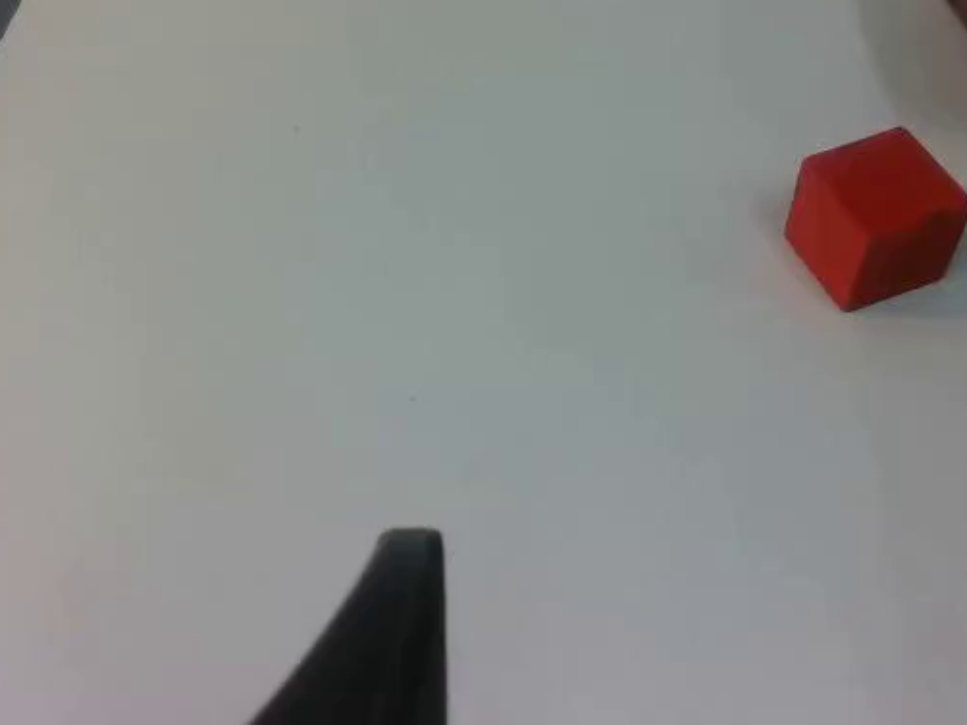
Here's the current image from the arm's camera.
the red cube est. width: 7 cm
